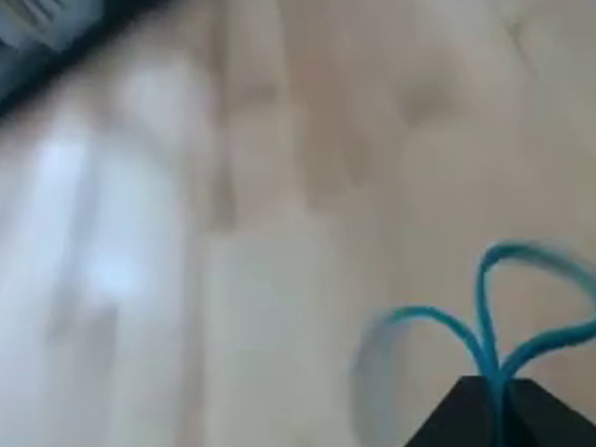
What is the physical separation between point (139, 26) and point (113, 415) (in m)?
0.32

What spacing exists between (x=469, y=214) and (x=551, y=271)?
3.6 cm

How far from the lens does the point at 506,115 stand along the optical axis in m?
0.21

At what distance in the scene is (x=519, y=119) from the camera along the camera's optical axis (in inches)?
7.99

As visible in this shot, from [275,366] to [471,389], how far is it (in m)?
0.11

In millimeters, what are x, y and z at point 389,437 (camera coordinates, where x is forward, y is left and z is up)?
(161, -22, -51)

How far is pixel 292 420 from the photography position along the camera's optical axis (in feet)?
0.61

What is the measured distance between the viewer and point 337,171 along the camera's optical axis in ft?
0.81

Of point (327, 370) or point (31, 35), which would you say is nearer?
point (327, 370)

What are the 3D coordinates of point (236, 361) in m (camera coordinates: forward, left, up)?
(0.216, 0.018, -0.042)

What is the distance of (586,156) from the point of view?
6.98 inches

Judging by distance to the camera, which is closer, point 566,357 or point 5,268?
point 566,357

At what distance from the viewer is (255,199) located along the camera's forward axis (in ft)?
0.88

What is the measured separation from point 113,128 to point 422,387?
288 mm

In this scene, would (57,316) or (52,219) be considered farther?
(52,219)

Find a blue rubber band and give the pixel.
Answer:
[521, 314]

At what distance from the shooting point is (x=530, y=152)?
191 millimetres

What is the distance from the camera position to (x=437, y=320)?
175 millimetres
